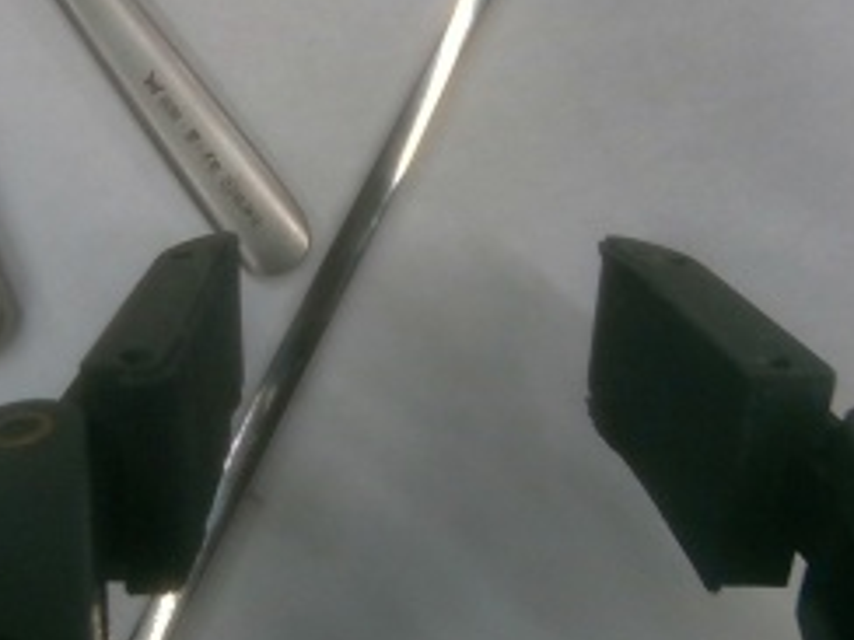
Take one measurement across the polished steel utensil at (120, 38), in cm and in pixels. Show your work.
Actual size ~ 1.0 cm
Opposite edges: (99, 55), (149, 17)
Size in the image = sqrt((149 - 99)**2 + (55 - 17)**2) = 63 px
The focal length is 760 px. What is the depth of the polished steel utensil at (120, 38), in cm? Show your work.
Distance from the camera = focal length * actual size / size in the image = 760 * 1.0 / 63 = 12.1 cm
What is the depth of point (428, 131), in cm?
12.5
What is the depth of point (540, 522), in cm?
12.5
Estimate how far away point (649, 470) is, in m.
0.082
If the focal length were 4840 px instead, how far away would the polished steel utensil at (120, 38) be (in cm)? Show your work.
Distance from the camera = focal length * actual size / size in the image = 4840 * 1.0 / 63 = 76.8 cm
